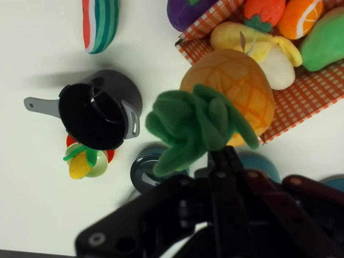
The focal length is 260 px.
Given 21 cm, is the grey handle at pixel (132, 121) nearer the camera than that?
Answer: No
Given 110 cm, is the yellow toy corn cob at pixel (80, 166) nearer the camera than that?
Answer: Yes
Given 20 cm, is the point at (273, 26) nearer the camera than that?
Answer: No
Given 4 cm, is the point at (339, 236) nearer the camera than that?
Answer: No
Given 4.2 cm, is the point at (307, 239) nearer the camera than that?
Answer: No
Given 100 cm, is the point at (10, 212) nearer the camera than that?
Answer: Yes
